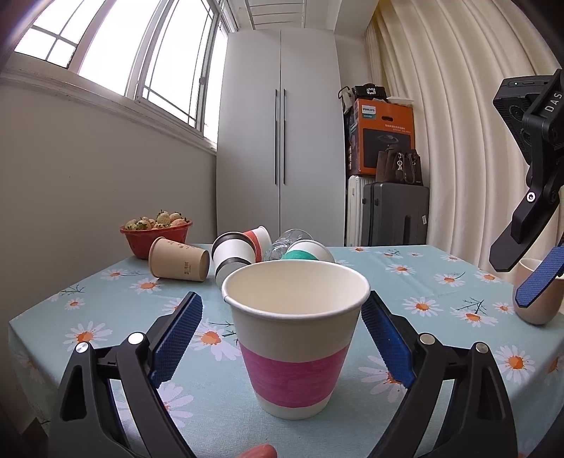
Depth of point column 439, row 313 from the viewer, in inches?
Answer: 8.1
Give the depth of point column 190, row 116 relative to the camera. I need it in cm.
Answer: 122.4
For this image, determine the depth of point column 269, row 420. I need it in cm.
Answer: 10.0
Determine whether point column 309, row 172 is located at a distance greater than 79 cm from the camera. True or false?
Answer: true
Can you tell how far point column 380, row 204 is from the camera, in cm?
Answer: 112.2
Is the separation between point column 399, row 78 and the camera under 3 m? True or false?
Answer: true
